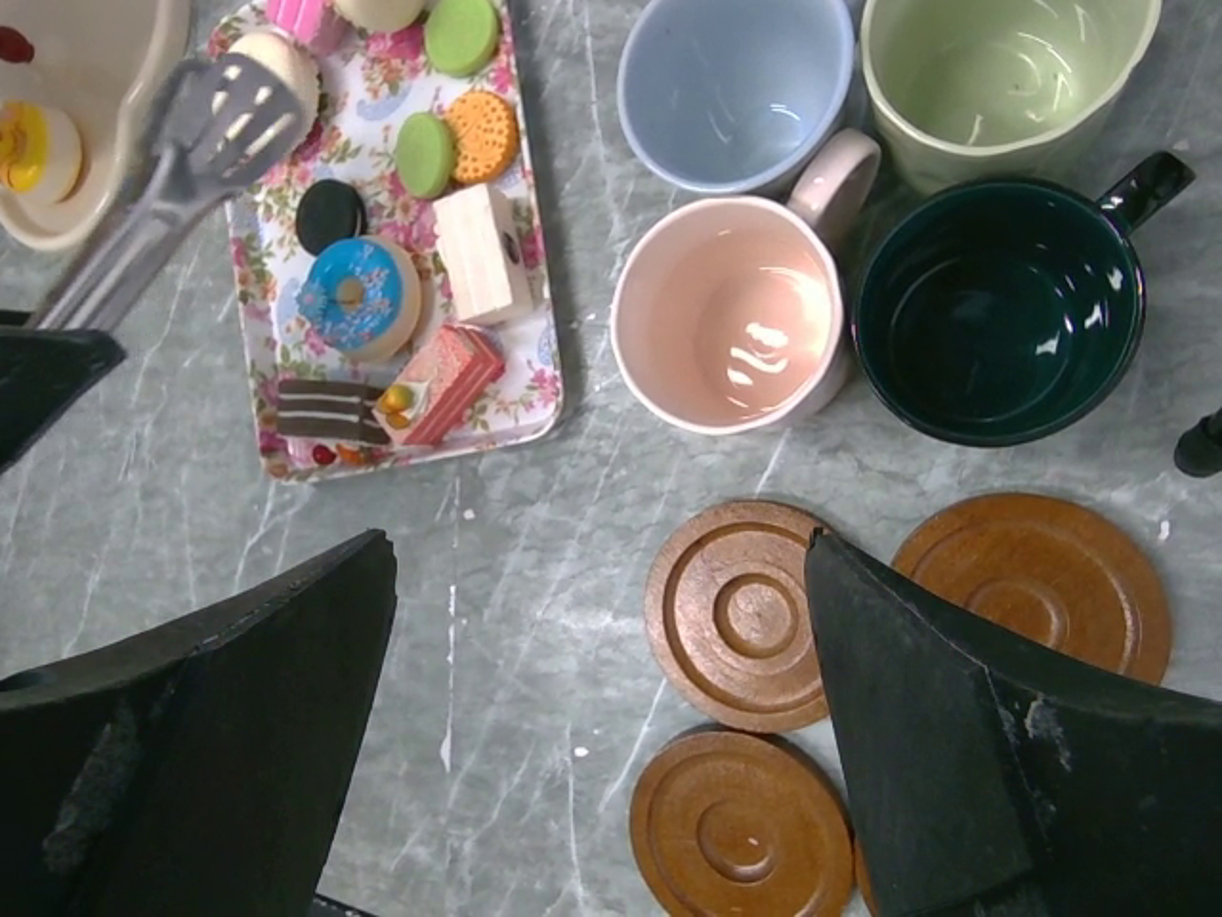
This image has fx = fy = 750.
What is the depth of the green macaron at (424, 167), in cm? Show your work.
Physical size ≈ 4.4 cm
Opposite edges: (424, 113), (424, 197)
Apparent size = 197 - 113 = 84 px
Depth = focal length * physical size / apparent size = 750 * 4.4 / 84 = 39.3 cm
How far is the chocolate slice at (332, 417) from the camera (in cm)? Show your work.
Physical size ≈ 3.3 cm
Opposite edges: (330, 438), (336, 381)
Apparent size = sqrt((336 - 330)^2 + (438 - 381)^2) = 57 px
Depth = focal length * physical size / apparent size = 750 * 3.3 / 57 = 43.4 cm
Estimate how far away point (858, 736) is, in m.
0.11
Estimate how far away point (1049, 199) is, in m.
0.24
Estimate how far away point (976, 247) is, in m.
0.31
